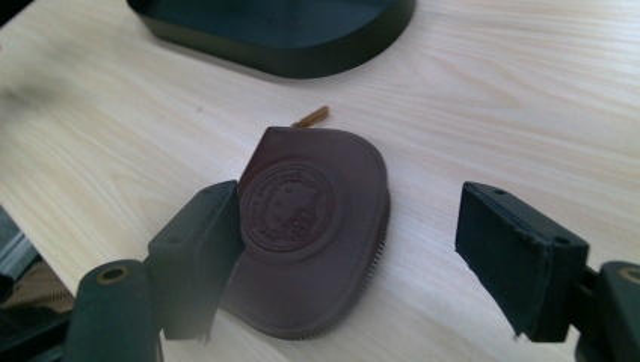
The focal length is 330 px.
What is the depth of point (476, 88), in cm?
20.3
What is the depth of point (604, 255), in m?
0.147
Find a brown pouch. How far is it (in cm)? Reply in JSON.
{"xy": [311, 187], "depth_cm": 16.9}
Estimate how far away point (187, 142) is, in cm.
24.5
